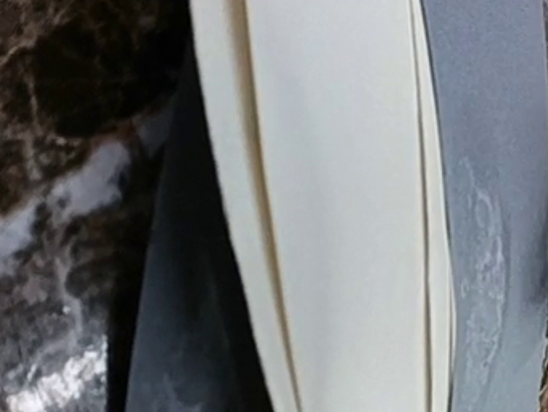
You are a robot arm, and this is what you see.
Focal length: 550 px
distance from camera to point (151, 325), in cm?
6.9 cm.
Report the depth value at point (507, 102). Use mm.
148 mm.
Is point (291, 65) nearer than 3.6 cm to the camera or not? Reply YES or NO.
NO.
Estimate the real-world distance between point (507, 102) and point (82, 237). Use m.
0.128 m.
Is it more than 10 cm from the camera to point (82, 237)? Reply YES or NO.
NO.
